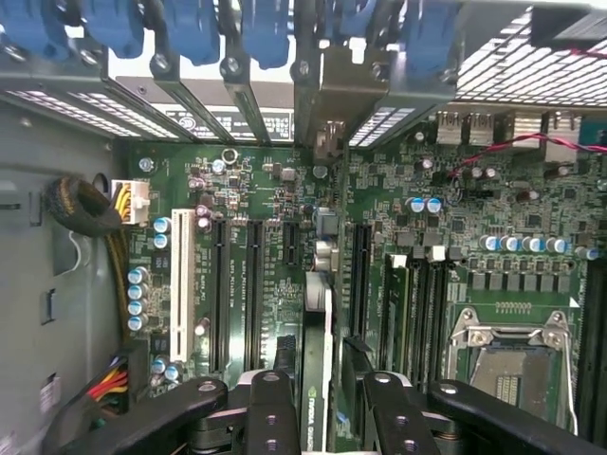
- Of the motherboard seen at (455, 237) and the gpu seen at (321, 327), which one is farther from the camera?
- the motherboard
